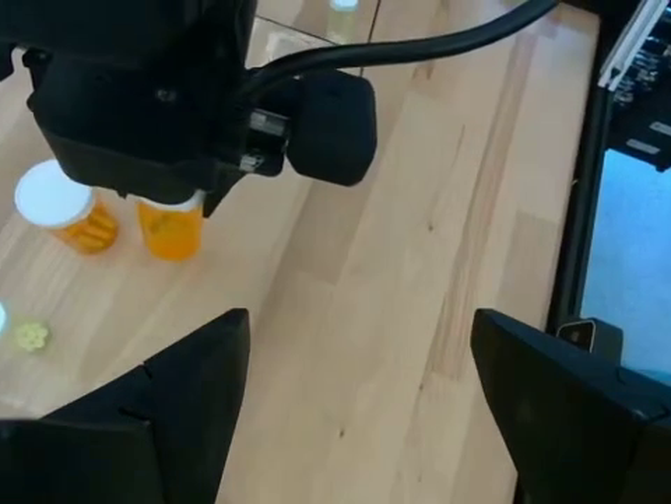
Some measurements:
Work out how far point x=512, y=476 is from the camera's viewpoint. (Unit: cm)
About 36.7 centimetres.

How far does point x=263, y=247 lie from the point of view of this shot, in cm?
Roughly 35.2 centimetres from the viewpoint.

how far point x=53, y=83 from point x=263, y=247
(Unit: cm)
The distance is about 21.8 centimetres.

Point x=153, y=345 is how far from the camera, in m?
Estimated at 0.315 metres.

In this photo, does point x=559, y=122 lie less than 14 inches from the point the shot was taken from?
no

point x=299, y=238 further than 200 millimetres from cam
yes

